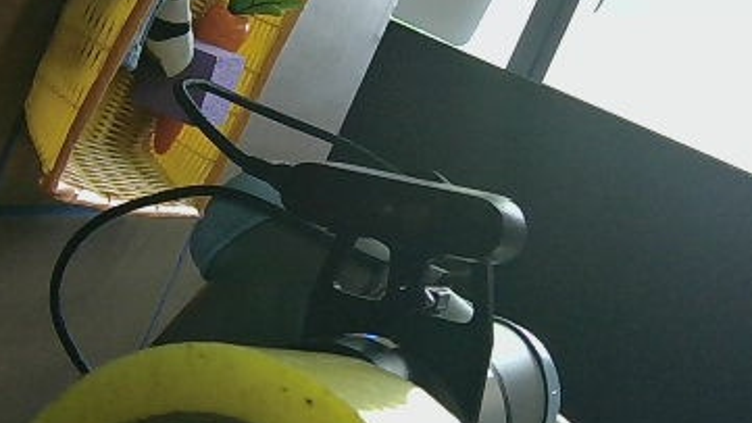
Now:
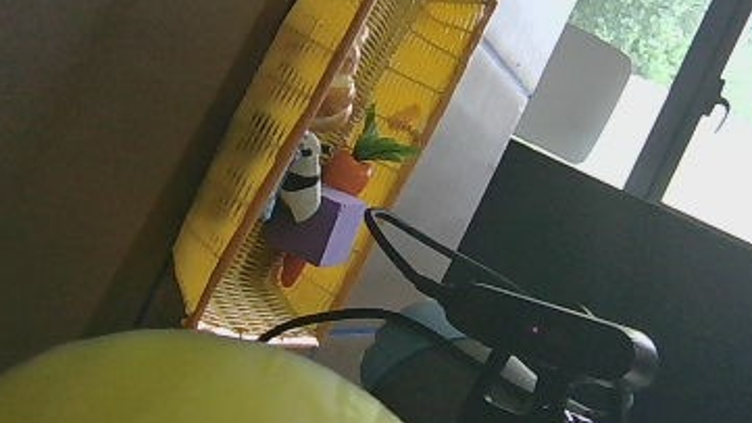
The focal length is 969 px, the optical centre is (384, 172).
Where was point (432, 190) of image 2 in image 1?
[314, 58]
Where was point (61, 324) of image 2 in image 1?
out of view
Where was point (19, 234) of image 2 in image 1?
out of view
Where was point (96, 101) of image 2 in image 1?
out of view
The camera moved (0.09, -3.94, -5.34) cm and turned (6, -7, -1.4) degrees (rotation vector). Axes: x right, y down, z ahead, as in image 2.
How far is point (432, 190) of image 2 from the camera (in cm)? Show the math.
Match in image 1: (314, 58)
Lens distortion: small
With the camera's turn undone = (314, 58) rotated by (-6, 7, 1.4) degrees = (434, 160)
Shift in y = 160 - 190 = -30 px
Pixels from centre = 160 - 172 = -12 px
Depth = (focal length * move down - pixels from centre * move ahead) / shift = (969 * (-3.94) - (-12) * (-5.34)) / (-30) = (-3817.86 - 64.08) / (-30) = -3881.94 / (-30) = 129.4 cm
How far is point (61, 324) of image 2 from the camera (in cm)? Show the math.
Match in image 1: out of view, so can't triangulate
Depth: about 66.6 cm
